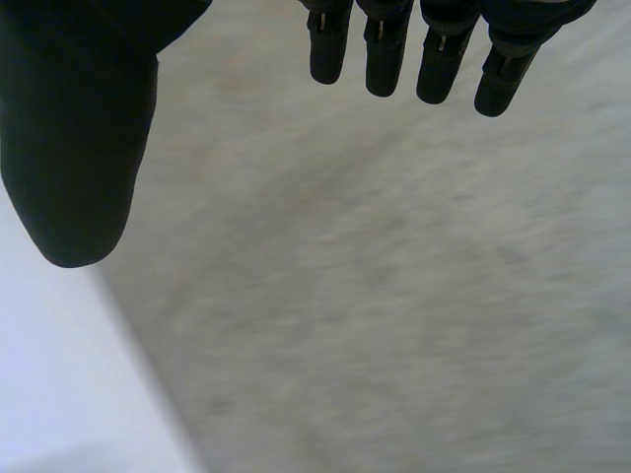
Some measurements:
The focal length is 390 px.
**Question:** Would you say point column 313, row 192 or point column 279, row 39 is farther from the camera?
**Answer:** Point column 279, row 39.

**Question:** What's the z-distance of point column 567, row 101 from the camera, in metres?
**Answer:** About 0.663 metres.

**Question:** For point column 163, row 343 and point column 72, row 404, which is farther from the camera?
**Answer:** Point column 163, row 343.

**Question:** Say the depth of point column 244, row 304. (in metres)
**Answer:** About 0.624 metres.

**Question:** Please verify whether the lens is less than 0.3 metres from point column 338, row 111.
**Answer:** Nope.

